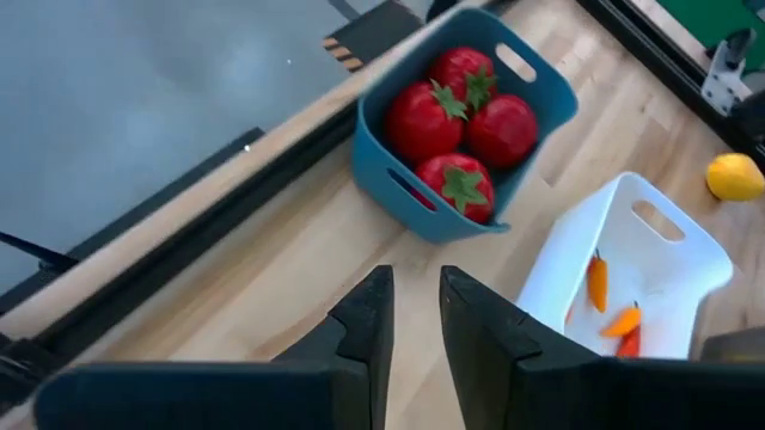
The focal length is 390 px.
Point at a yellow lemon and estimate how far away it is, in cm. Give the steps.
Position in the image: (734, 174)
Edges: (735, 153), (735, 200)
Apparent size = 200 - 153 = 47 px
Physical size ≈ 6.0 cm
Depth = focal length · physical size / apparent size = 390 · 6.0 / 47 = 49.8 cm
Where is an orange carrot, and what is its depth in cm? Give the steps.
Position in the image: (599, 268)
Edges: (597, 251), (597, 308)
Apparent size = 308 - 251 = 57 px
Physical size ≈ 5.9 cm
Depth = focal length · physical size / apparent size = 390 · 5.9 / 57 = 40.4 cm
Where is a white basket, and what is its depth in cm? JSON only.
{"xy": [665, 272], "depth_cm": 38.4}
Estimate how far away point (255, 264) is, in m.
0.286
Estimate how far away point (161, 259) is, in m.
0.256
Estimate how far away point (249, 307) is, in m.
0.274
